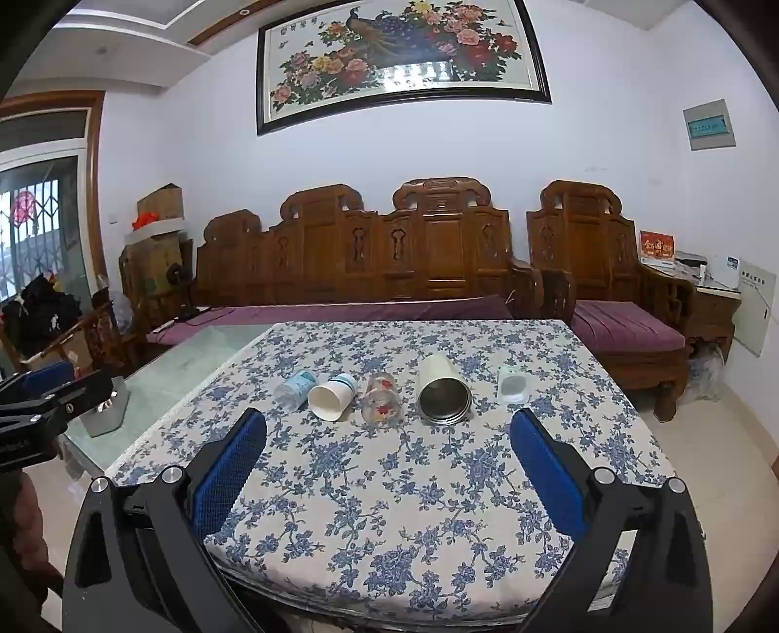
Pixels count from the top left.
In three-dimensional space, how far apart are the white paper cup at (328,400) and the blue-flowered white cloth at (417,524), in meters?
The white paper cup at (328,400) and the blue-flowered white cloth at (417,524) sit about 0.272 meters from each other.
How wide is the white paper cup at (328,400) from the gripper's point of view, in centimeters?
The width of the white paper cup at (328,400) is 6.1 centimeters.
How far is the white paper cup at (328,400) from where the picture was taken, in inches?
The distance between the lens and the white paper cup at (328,400) is 20.2 inches.
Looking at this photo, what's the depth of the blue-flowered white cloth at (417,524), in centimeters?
The blue-flowered white cloth at (417,524) has a depth from the camera of 30.9 centimeters.
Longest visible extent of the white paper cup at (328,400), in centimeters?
The actual length of the white paper cup at (328,400) is close to 9.8 centimeters.
